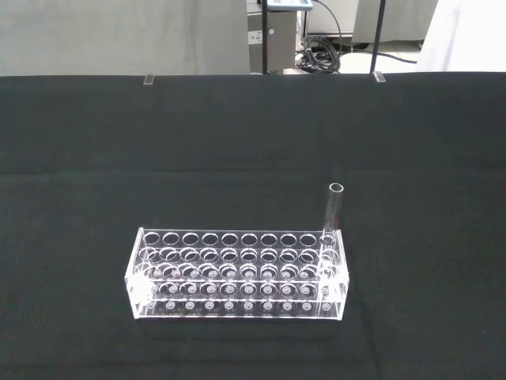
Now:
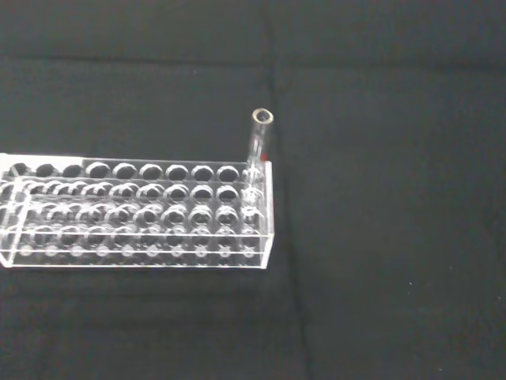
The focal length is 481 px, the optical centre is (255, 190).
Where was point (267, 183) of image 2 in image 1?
[339, 244]
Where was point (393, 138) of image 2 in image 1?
[438, 220]
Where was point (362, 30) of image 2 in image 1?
[401, 143]
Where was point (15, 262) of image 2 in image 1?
[142, 313]
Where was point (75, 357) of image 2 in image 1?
out of view
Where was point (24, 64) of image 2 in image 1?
[141, 174]
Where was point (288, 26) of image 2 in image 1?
[341, 142]
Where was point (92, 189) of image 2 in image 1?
[203, 254]
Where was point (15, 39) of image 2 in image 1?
[133, 157]
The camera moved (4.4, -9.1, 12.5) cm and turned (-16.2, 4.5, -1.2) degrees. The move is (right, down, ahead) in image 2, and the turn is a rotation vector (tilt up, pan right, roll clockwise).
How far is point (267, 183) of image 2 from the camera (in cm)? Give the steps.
Same point in image 1: (339, 244)
Lens distortion: small
Corrected for the turn = (339, 244) rotated by (16.2, -4.5, 1.2) degrees = (301, 108)
Shift in y = 108 - 183 = -75 px
Pixels from centre = 108 - 190 = -82 px
Depth = (focal length * move down - pixels from centre * move ahead) / shift = (481 * (-9.1) - (-82) * 12.5) / (-75) = (-4377.1 - (-1025)) / (-75) = -3352.1 / (-75) = 44.7 cm
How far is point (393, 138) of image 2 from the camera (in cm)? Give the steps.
Same point in image 1: (438, 220)
Lens distortion: small
Corrected for the turn = (438, 220) rotated by (16.2, -4.5, 1.2) degrees = (400, 87)
Shift in y = 87 - 138 = -51 px
Pixels from centre = 87 - 190 = -103 px
Depth = (focal length * move down - pixels from centre * move ahead) / shift = (481 * (-9.1) - (-103) * 12.5) / (-51) = (-4377.1 - (-1287.5)) / (-51) = -3089.6 / (-51) = 60.6 cm
